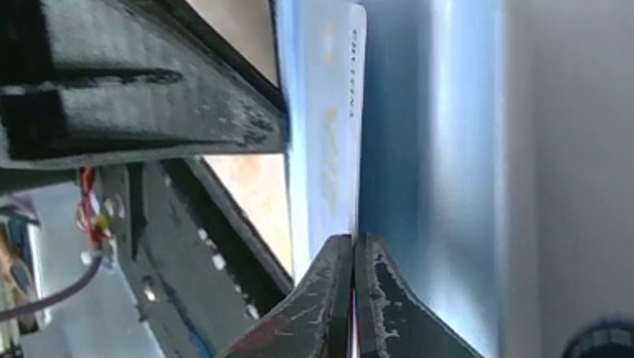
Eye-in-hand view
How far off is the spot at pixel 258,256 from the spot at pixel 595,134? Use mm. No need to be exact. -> 192 mm
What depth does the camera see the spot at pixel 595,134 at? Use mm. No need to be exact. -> 112 mm
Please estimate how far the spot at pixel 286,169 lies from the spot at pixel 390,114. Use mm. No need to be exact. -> 68 mm
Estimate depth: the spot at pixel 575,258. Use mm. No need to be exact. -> 119 mm
